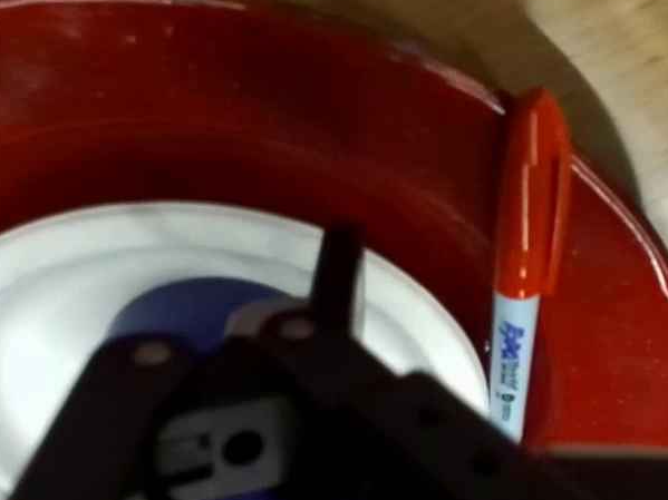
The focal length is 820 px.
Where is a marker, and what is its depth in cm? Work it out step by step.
Location: (523, 260)
Opposite edges: (494, 261), (558, 268)
Size in pixels = sqrt((558 - 494)^2 + (268 - 261)^2) = 64 px
Real size ≈ 1.4 cm
Distance = focal length * real size / size in pixels = 820 * 1.4 / 64 = 17.9 cm
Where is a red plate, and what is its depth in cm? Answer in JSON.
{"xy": [41, 68], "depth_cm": 15.2}
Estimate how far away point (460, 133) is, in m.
0.16
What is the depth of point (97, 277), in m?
0.19
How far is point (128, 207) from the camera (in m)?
0.17
